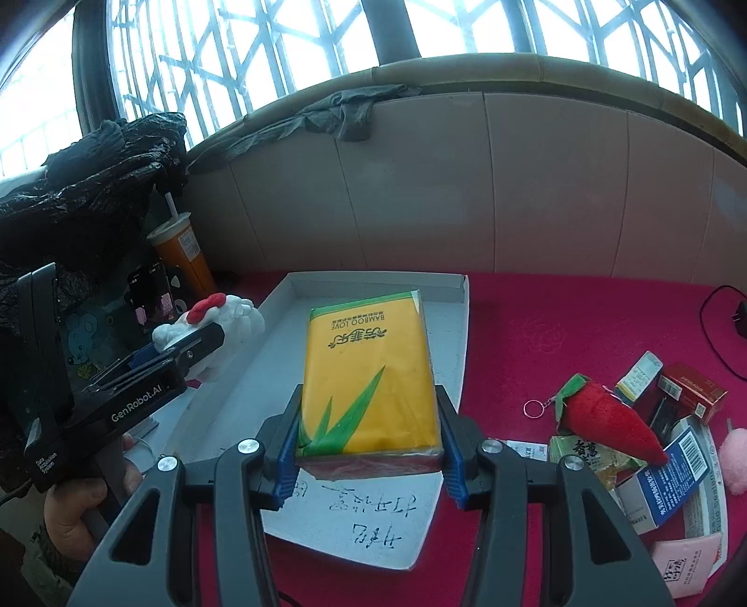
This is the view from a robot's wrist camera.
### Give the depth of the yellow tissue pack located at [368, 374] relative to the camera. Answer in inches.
3.9 inches

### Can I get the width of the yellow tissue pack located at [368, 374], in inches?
1.9 inches

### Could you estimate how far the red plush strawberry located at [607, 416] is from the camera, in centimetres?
14.0 centimetres

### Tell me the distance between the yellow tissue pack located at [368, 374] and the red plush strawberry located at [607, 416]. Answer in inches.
7.0 inches

